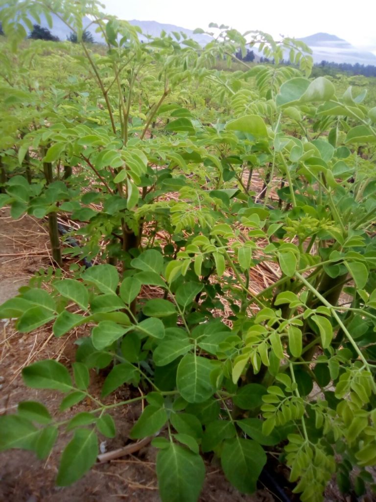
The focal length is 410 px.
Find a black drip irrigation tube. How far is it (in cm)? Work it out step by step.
Pixel: (72, 242)
Opposite edges: (58, 223), (89, 266)
Size in pixels = √((89 − 58)² + (266 − 223)²) = 53 px
True size ≈ 18.0 cm
Distance from the camera = focal length × true size / size in pixels = 410 × 18.0 / 53 = 139.2 cm
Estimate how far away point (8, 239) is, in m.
1.338
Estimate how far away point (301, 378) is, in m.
0.704
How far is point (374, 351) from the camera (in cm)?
69.7
